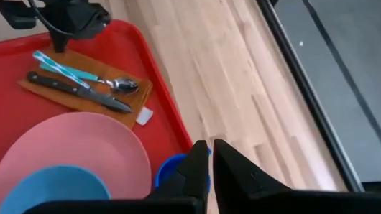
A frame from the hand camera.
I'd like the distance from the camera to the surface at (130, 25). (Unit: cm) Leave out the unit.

53.8

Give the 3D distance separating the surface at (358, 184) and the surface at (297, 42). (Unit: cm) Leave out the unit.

159.6

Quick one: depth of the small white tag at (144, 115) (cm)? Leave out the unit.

46.9

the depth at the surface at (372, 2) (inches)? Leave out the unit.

90.5

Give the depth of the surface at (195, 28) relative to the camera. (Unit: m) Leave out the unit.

0.593

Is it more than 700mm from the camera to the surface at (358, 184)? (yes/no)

no

